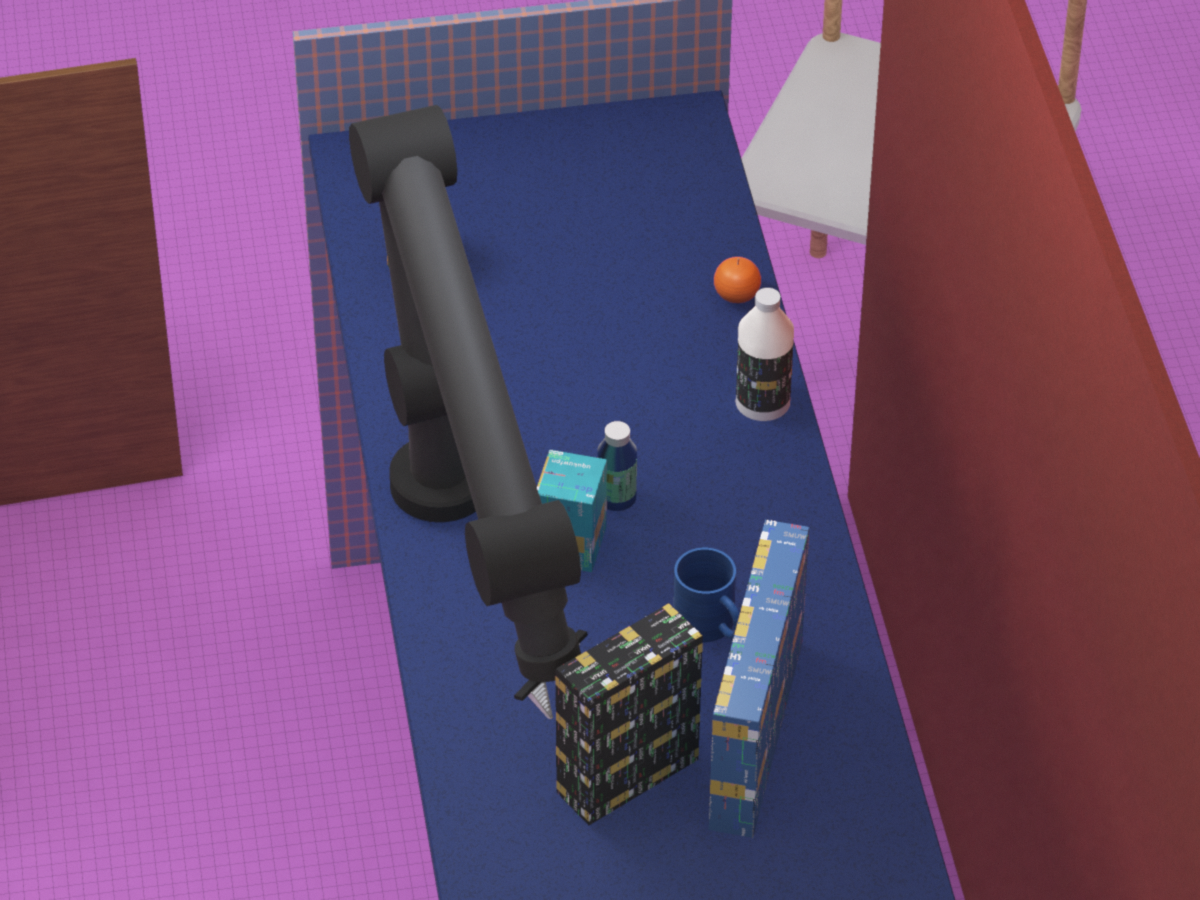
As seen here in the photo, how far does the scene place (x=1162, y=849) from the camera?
13.789ft

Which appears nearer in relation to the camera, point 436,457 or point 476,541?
point 476,541

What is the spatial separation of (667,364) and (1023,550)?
509mm

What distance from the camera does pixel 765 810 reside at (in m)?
4.33

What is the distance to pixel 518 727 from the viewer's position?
14.479ft

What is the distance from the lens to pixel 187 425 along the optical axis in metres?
5.96

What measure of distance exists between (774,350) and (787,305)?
1489 millimetres

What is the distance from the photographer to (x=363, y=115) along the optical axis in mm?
5116

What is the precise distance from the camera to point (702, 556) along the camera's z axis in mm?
4498

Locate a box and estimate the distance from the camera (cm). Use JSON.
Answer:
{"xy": [578, 498], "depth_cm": 449.8}

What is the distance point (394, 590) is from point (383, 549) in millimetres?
68

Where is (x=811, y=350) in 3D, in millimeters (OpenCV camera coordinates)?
(337, -159, 6079)

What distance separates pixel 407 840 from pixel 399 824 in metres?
0.03

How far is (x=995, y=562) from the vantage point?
4.87 meters

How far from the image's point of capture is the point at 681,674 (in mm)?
4244

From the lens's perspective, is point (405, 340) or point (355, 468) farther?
point (355, 468)

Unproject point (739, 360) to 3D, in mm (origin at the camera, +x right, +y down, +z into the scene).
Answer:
(172, -111, 4711)

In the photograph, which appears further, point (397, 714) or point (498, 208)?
point (397, 714)
